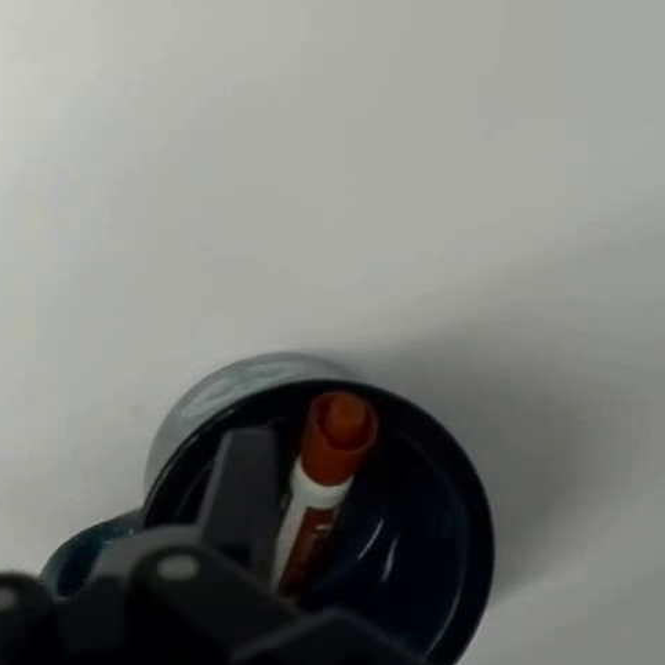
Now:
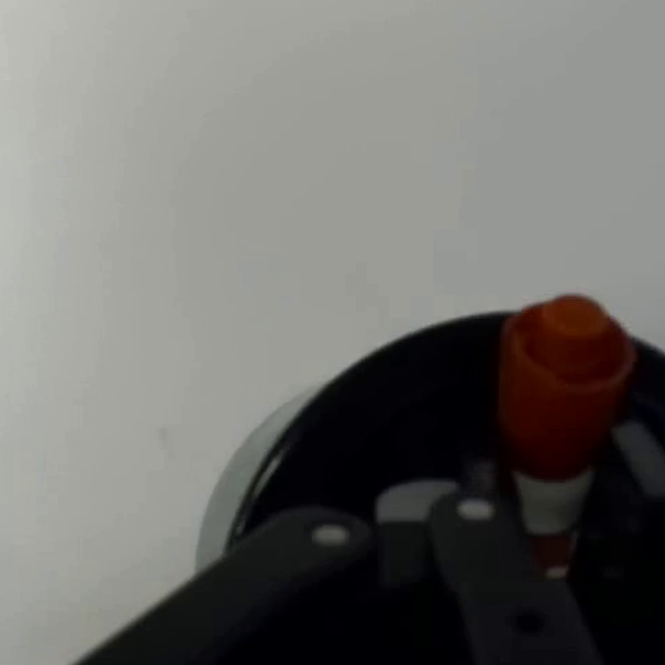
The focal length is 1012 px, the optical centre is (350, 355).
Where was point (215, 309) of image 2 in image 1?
[175, 330]
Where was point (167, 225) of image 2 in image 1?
[142, 271]
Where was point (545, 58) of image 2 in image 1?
[424, 142]
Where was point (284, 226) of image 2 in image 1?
[225, 271]
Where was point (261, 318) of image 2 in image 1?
[207, 335]
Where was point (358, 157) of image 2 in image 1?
[279, 220]
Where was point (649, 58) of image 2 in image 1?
[505, 140]
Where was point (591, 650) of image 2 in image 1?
on the gripper
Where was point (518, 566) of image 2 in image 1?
on the gripper
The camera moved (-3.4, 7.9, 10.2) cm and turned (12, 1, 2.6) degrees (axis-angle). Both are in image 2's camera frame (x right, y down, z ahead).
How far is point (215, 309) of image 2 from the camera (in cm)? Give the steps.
In image 1: (175, 330)
Lens distortion: small
Without the rotation = (175, 330) rotated by (-12, -1, -2.6) degrees = (157, 553)
Disparity in y = 553 - 309 = 244 px
Pixels from centre = 553 - 355 = 198 px
Depth = (focal length * move down - pixels from centre * move ahead) / disparity = (1012 * 7.9 - 198 * 10.2) / 244 = (7994.8 - 2019.6) / 244 = 5975.2 / 244 = 24.5 cm
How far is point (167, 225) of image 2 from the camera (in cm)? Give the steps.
In image 1: (142, 271)
Lens distortion: small
Without the rotation = (142, 271) rotated by (-12, -1, -2.6) degrees = (123, 494)
Disparity in y = 494 - 225 = 269 px
Pixels from centre = 494 - 355 = 139 px
Depth = (focal length * move down - pixels from centre * move ahead) / disparity = (1012 * 7.9 - 139 * 10.2) / 269 = (7994.8 - 1417.8) / 269 = 6577 / 269 = 24.4 cm
